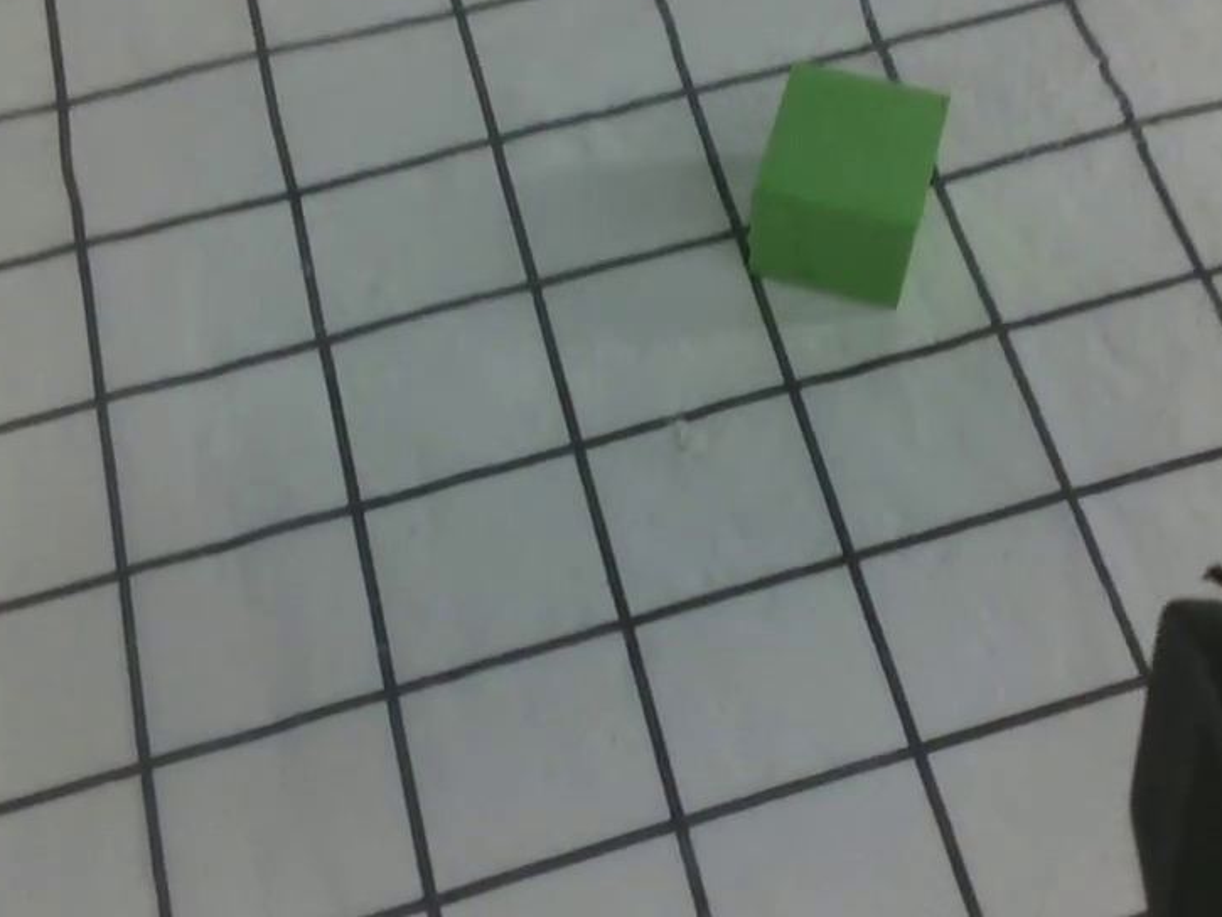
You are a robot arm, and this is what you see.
- the green cube grasp width: 0.034 m.
- the green cube observed depth: 0.313 m.
